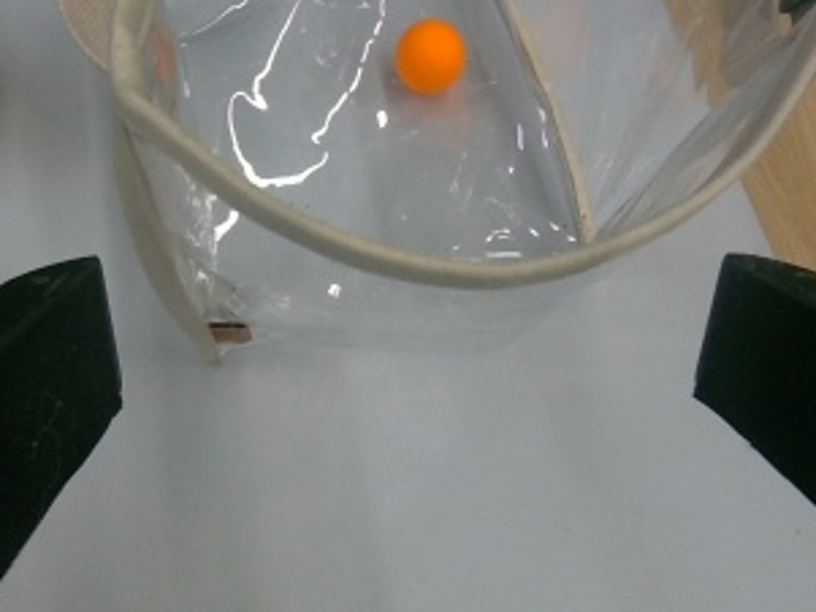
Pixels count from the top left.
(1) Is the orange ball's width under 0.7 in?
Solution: no
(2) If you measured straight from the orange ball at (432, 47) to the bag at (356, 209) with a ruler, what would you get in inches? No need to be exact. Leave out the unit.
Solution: 4
